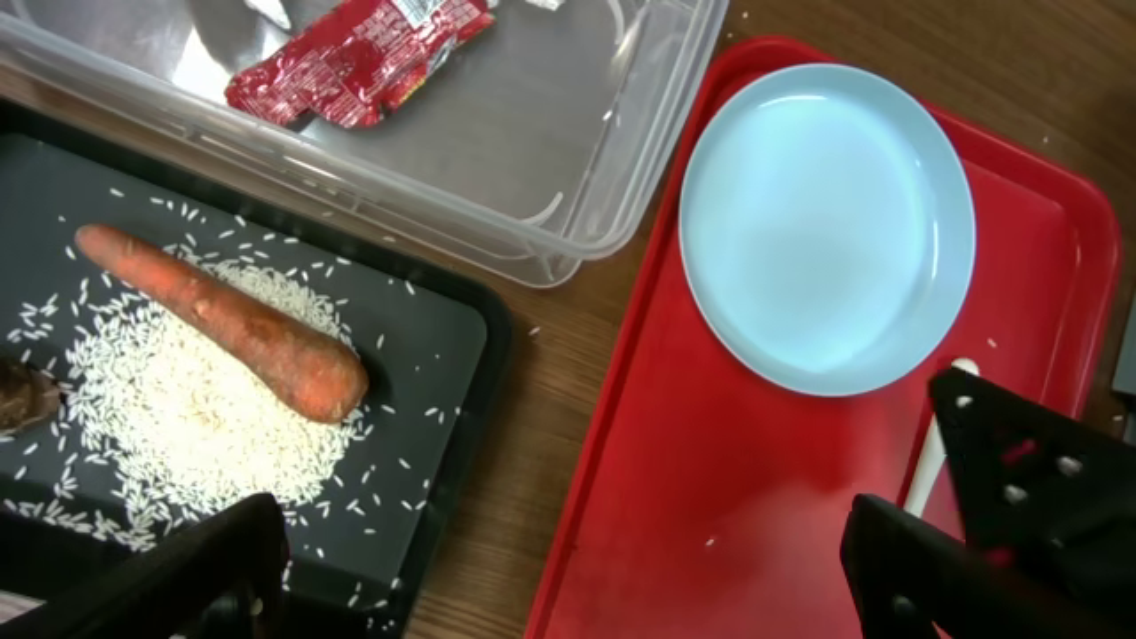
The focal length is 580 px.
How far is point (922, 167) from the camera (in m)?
0.335
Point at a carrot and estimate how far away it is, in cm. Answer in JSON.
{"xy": [224, 320], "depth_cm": 25.0}
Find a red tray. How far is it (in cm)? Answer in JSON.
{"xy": [712, 515], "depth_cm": 32.5}
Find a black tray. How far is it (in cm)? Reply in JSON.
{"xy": [444, 355], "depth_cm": 29.7}
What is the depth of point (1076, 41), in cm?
37.8
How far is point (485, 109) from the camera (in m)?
0.298
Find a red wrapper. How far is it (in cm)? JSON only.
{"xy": [355, 52], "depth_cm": 27.4}
